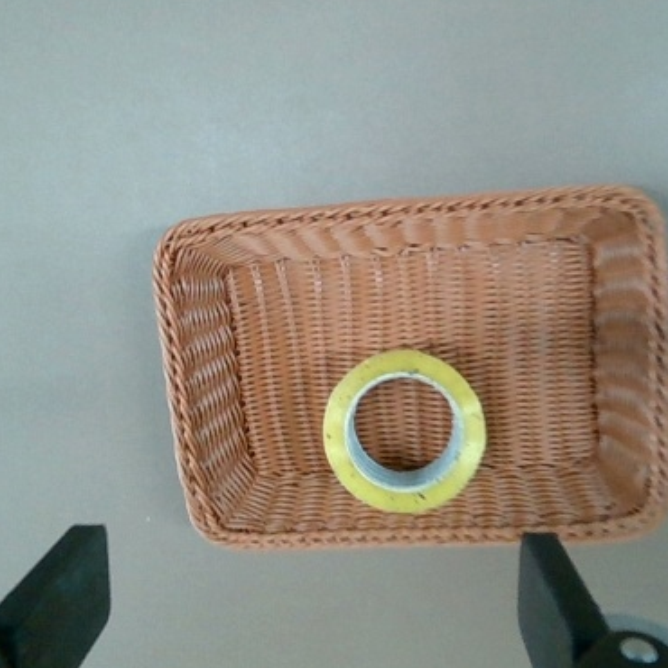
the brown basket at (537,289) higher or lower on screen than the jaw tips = higher
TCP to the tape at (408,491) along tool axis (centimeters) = 31.7
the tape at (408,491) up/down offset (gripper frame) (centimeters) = down: 9.6
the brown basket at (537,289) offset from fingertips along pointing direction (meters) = 0.363
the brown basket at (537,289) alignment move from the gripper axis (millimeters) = right: 142; up: 42
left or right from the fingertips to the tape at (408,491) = right
